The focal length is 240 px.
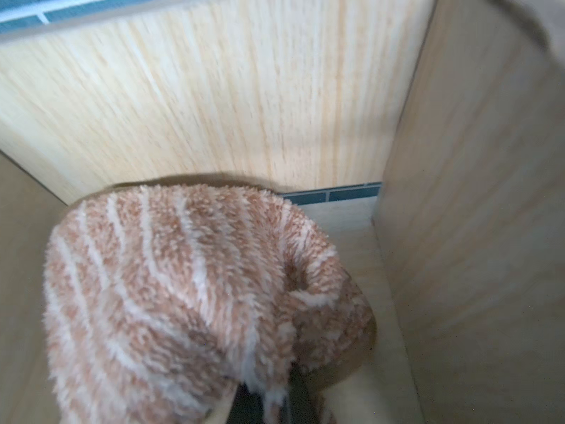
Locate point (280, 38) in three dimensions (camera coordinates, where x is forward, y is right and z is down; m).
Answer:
(0.073, -0.001, -0.049)

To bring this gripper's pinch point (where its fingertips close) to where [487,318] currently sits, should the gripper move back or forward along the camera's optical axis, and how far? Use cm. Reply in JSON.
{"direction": "back", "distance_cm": 2.5}

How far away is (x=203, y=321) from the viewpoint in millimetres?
76

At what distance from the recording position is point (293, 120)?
0.096 meters

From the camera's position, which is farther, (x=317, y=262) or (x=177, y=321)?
(x=317, y=262)

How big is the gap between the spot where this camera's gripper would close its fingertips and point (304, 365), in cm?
1.2

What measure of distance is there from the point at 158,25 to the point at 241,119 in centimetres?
3.6

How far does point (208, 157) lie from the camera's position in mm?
102

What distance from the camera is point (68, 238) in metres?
0.088

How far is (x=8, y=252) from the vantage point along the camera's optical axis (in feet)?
0.269

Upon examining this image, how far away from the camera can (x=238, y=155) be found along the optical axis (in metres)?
0.104

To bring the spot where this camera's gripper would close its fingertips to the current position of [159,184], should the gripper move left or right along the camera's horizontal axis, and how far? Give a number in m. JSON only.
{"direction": "left", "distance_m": 0.055}

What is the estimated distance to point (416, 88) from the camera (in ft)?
0.286

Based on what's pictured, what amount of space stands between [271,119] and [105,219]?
0.076 meters

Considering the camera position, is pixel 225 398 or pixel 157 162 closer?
pixel 225 398

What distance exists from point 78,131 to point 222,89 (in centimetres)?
5.7

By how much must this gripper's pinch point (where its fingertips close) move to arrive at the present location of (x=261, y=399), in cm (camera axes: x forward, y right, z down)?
(-2.8, -0.2, -0.3)

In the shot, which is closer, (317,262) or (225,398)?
(225,398)

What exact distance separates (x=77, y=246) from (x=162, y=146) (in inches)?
1.94

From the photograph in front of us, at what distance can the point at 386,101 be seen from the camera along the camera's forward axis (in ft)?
0.310

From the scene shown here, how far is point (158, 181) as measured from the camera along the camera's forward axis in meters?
0.107

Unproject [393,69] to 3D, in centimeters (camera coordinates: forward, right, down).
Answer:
(8.5, 3.7, -4.5)

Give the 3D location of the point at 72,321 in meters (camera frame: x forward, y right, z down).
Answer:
(0.076, -0.073, 0.036)

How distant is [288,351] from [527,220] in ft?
0.213
